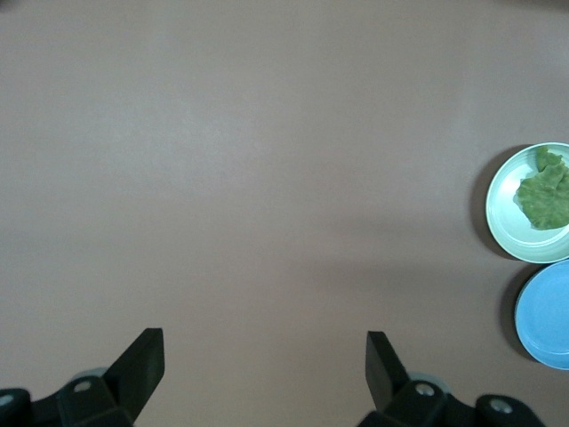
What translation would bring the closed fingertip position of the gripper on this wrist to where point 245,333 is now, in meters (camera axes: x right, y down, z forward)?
(-0.064, 0.144, 0.450)

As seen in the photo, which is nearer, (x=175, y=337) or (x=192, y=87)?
(x=192, y=87)

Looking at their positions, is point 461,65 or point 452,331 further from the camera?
point 452,331

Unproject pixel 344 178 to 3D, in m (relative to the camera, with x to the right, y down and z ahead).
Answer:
(0.097, -0.066, 0.583)

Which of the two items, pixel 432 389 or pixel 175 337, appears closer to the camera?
pixel 432 389

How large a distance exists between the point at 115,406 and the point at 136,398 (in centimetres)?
3.1

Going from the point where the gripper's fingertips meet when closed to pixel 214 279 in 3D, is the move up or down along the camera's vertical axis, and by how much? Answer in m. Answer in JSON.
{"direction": "down", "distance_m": 0.047}

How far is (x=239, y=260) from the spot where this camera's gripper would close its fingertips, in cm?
44.2

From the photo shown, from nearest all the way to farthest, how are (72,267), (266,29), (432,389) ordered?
(432,389) → (266,29) → (72,267)

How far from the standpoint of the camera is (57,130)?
57.9cm

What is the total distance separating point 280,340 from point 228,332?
93mm

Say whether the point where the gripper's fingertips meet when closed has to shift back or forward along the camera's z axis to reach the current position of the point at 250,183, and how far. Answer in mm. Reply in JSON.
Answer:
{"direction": "forward", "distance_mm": 422}

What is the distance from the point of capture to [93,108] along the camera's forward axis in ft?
1.886

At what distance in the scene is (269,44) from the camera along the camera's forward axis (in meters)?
0.563

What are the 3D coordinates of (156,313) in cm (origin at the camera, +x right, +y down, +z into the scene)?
(-23.4, 17.1, 61.1)

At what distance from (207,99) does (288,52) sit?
154 mm

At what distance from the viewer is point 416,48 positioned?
0.562 metres

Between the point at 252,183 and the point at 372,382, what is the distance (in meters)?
0.474

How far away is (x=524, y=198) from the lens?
57.0cm

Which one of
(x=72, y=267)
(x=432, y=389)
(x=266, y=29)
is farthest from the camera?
(x=72, y=267)

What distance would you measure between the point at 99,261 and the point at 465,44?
722 mm

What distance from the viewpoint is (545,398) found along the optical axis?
24.51 inches

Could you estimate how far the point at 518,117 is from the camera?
0.571 m

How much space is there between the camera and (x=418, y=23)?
55.8 centimetres

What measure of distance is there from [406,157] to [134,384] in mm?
548

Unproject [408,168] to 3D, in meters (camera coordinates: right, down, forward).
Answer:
(0.205, -0.082, 0.581)

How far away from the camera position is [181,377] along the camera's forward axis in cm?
62.3
